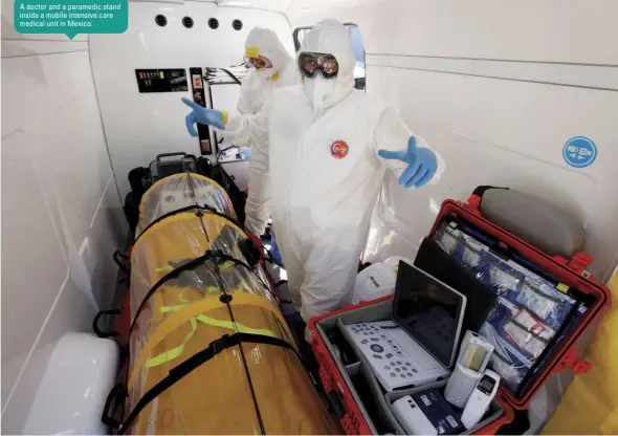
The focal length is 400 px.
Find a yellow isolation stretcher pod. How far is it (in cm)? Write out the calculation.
Location: (204, 321)
Edge pixels: (160, 180), (246, 432)
Size in pixels = √((246 - 160)² + (432 - 180)²) = 266 px
Actual size ≈ 95.0 cm
Depth = focal length · actual size / size in pixels = 400 · 95.0 / 266 = 142.9 cm
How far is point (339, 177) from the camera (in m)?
1.845
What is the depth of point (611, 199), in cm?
132.8
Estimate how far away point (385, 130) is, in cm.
174.9
